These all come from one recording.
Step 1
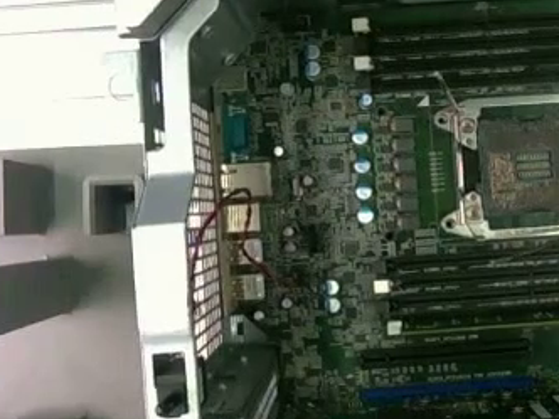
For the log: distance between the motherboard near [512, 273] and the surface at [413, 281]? roughly 5.4 cm
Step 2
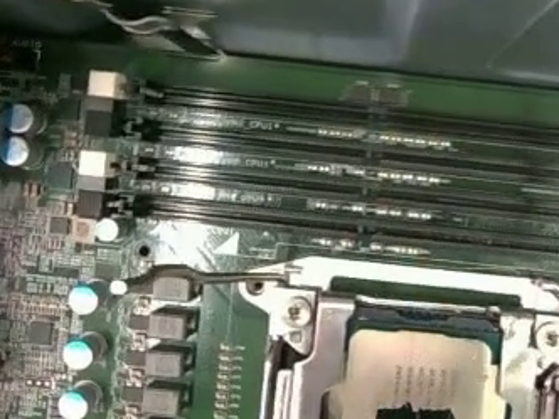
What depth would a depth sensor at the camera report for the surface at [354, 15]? roughly 14.3 cm
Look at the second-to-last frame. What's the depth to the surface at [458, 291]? roughly 34.7 cm
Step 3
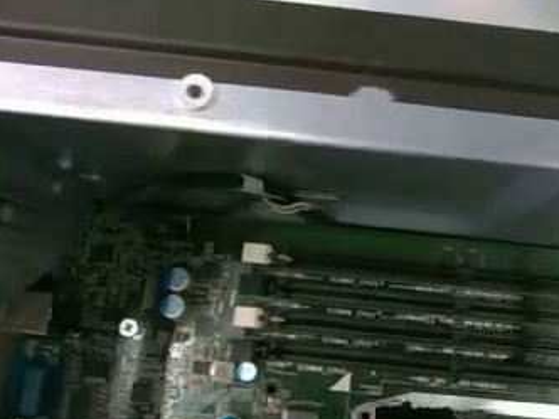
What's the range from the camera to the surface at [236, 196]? roughly 21.1 cm
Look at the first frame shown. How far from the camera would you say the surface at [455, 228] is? roughly 34.8 cm
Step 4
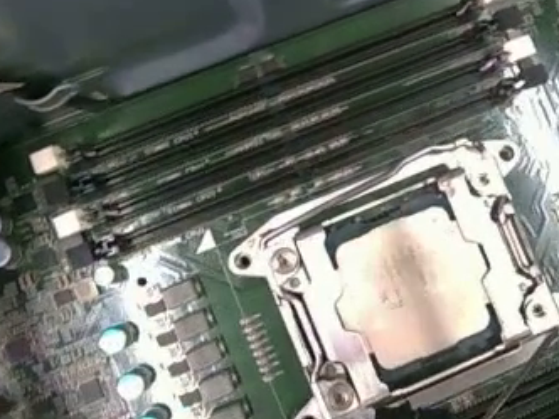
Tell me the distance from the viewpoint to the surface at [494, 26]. roughly 20.8 cm
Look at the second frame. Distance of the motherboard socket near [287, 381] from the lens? roughly 18.3 cm
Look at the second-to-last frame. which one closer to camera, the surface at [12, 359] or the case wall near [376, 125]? the case wall near [376, 125]
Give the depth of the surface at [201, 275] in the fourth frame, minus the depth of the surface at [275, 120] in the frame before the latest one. 13.5 cm
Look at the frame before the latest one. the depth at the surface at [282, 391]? roughly 23.1 cm
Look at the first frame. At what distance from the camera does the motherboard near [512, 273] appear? roughly 34.3 cm
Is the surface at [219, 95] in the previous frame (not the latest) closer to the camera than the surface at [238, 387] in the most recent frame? yes
